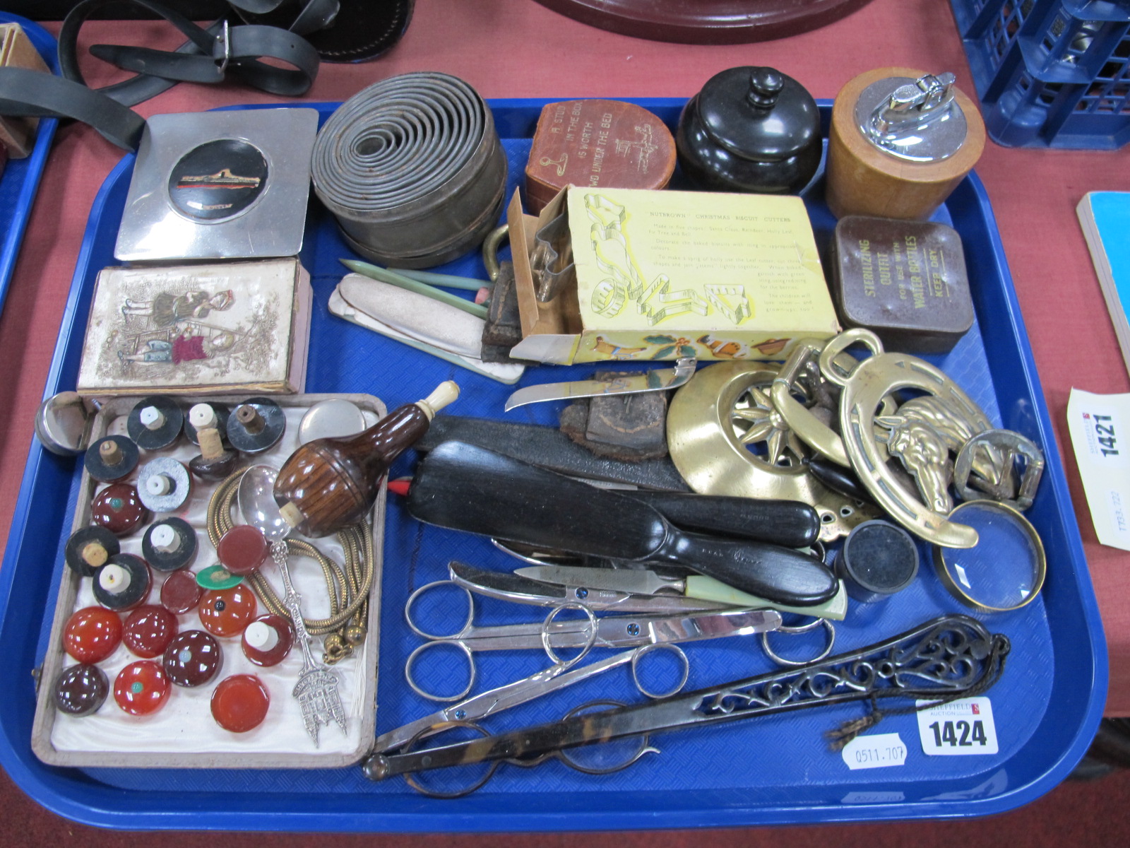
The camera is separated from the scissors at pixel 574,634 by 42 cm.
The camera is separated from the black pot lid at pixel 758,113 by 46 cm.
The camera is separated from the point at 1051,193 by 55 cm.
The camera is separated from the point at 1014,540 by 45 cm.
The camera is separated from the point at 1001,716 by 44 cm.
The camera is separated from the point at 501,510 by 41 cm.
